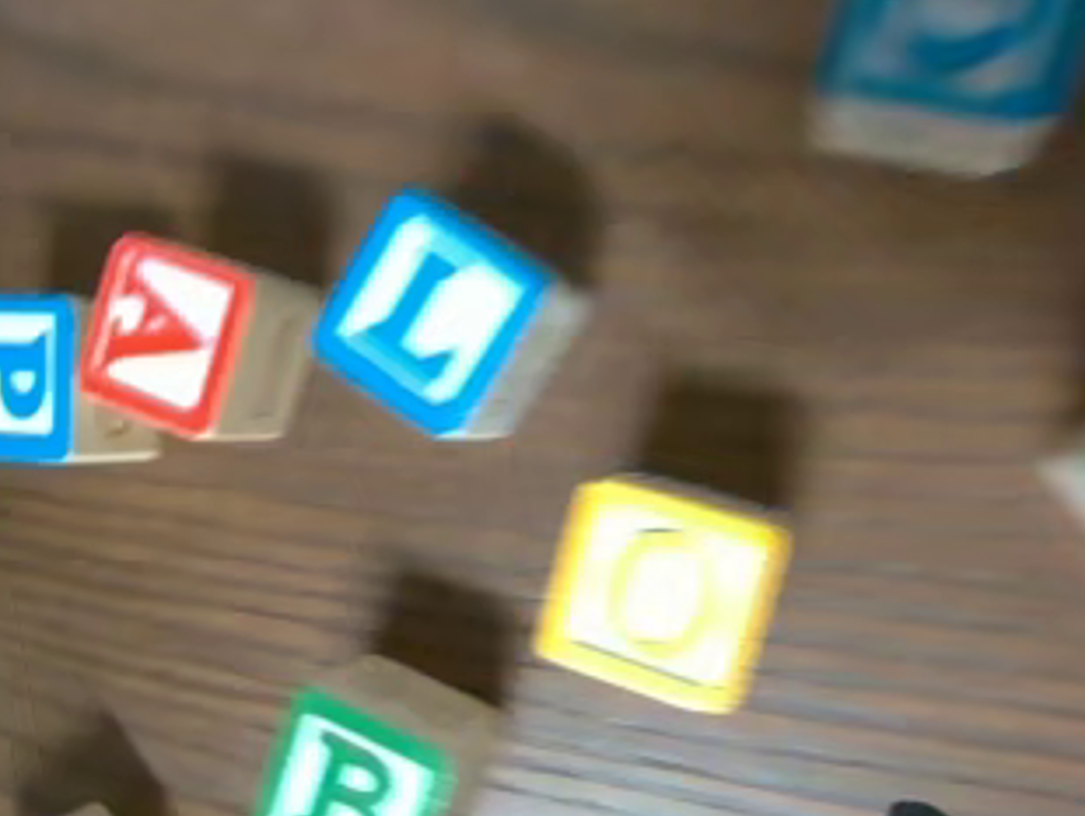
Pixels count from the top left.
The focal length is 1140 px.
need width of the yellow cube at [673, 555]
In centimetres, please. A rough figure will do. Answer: 3 centimetres.
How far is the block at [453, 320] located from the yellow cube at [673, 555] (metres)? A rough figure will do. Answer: 0.05 metres.
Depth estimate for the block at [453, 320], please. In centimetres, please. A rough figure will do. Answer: 18 centimetres.
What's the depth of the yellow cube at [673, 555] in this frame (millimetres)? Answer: 171 millimetres.
